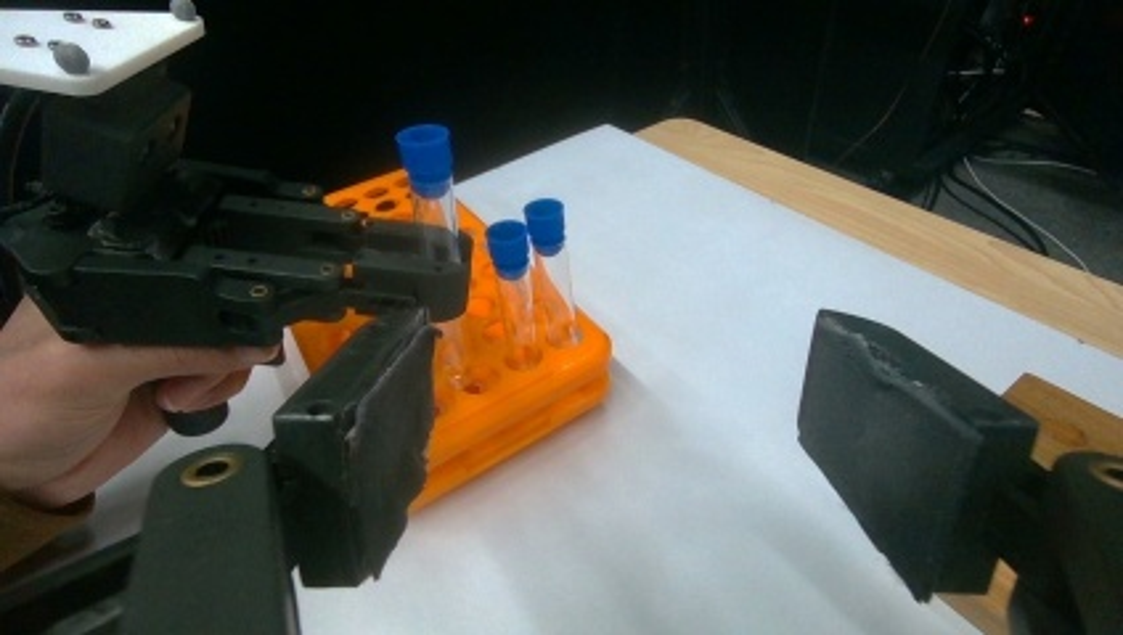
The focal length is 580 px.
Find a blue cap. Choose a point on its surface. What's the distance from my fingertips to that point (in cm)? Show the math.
Where the fingertips would meet: at (605, 350), depth ≈ 11.2 cm
Blue cap: at (509, 247), depth ≈ 21.7 cm
Ahead = object depth - fingertip depth = 21.7 - 11.2 = 10.5 cm
Right of the fingertips ≈ -2.8 cm
Down from the fingertips ≈ -3.2 cm
Total distance = √(ahead² + right² + down²) = √(10.5² + (-2.8)² + (-3.2)²) = 11.3 cm
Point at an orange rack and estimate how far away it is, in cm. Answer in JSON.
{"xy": [512, 403], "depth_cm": 24.8}
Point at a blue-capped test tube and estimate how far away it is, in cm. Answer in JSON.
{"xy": [544, 212], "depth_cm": 22.8}
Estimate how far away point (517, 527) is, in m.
0.253
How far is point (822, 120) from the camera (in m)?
1.410
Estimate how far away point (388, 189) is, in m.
0.401
